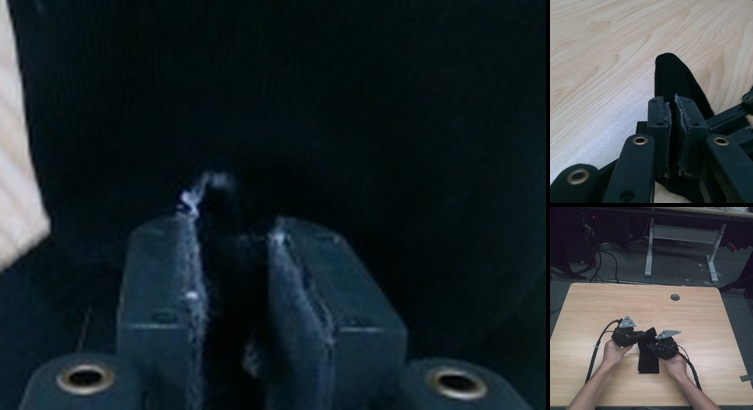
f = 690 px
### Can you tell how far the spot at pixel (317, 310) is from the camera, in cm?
7.8 centimetres

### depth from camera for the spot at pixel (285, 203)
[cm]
10.0 centimetres

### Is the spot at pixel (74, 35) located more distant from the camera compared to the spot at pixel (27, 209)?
no

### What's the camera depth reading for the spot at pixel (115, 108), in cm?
9.5 centimetres

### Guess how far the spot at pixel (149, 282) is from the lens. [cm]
7.9 centimetres

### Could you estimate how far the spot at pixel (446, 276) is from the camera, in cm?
9.9 centimetres

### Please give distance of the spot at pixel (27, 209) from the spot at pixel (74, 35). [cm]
6.4 centimetres

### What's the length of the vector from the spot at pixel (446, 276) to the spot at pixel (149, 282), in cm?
4.3 centimetres

